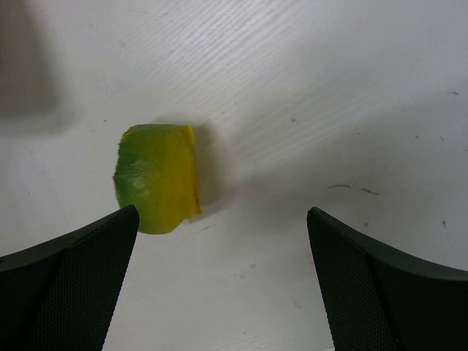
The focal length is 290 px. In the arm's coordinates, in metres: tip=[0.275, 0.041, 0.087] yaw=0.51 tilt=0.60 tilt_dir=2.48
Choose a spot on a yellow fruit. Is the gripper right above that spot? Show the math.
Yellow fruit: pixel (155, 177)
Going straight down, the gripper lands at: (251, 169)
Offset right in the picture ≈ -0.047 m
Offset up in the picture ≈ 0.009 m (measured parallel to the ground, though from here the point appears below the landing spot)
Picture right, in the arm's axes = (cos(yaw), sin(yaw)) = (cos(0.51), sin(0.51)) = (0.873, 0.488)
Picture up, in the arm's axes = (-sin(yaw), cos(yaw)) = (-0.488, 0.873)
Move = offset right * picture right + offset up * picture up = -0.047 * (0.873, 0.488) + 0.009 * (-0.488, 0.873) = (-0.045, -0.015) m
New position = tip + move = (0.275, 0.041) + (-0.045, -0.015) = (0.230, 0.026) m
Distance to move = sqrt((-0.045)^2 + (-0.015)^2) = 0.047 m
Lined up (within 0.02 m)? 0.047 >= 0.02, so no
